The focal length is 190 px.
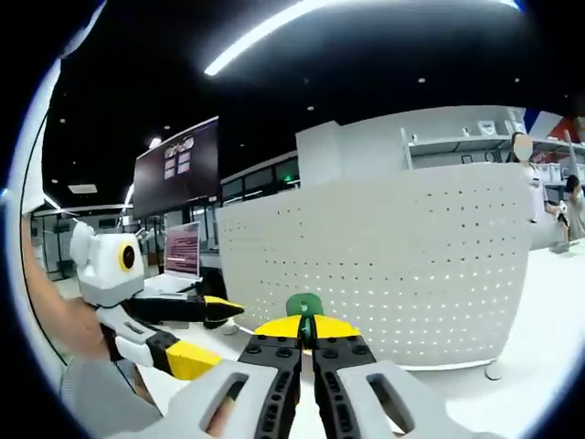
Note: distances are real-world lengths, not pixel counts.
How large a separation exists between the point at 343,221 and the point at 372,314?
0.173 metres

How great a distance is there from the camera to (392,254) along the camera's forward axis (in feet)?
0.918

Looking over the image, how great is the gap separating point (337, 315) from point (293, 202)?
0.764ft

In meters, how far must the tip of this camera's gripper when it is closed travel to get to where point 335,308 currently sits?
0.240

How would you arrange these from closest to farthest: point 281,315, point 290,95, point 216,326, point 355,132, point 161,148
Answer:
point 281,315, point 216,326, point 161,148, point 290,95, point 355,132

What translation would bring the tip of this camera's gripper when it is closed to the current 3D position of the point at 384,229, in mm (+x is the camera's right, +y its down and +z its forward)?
(115, -49, 158)

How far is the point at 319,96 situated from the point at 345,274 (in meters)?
2.626

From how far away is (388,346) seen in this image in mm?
285

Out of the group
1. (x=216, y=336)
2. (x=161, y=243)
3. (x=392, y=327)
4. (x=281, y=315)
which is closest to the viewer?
(x=392, y=327)

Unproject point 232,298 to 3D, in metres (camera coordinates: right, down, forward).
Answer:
(-0.210, 0.217, 0.517)

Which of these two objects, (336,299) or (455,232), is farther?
(336,299)

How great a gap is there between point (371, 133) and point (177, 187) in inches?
110.09

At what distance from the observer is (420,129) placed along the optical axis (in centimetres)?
220.4

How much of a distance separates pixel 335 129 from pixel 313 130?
0.379 m

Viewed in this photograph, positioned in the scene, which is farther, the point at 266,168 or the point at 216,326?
the point at 266,168

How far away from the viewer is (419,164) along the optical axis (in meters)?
2.245

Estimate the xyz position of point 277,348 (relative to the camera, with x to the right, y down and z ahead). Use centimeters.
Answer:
(-1.1, 5.0, 6.6)

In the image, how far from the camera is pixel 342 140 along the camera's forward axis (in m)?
2.849

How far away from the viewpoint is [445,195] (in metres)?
0.228

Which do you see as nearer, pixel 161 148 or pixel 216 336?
pixel 216 336

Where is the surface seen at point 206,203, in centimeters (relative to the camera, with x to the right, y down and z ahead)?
(-36.3, -8.1, 65.3)

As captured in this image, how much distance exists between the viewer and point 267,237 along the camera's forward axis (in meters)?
0.416

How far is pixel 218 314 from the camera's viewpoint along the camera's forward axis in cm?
19.0

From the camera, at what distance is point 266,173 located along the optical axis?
4288mm

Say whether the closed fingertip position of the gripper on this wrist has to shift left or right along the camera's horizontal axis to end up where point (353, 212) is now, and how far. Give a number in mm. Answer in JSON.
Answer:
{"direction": "right", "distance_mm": 70}

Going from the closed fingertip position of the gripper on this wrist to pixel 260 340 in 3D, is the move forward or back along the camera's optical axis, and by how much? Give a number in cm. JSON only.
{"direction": "back", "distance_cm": 5.5}

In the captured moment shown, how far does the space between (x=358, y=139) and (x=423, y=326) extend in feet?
9.787
